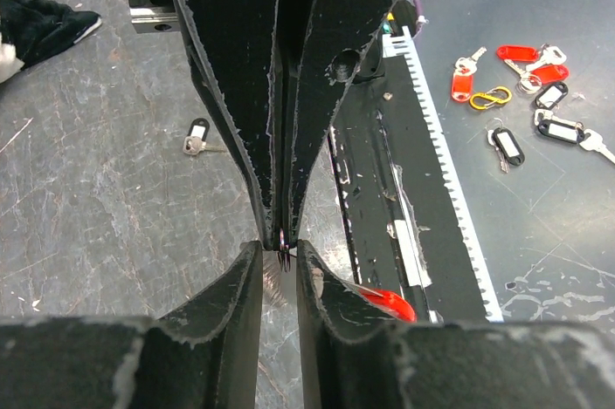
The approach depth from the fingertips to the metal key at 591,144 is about 0.229 metres.
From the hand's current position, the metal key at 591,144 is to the right.
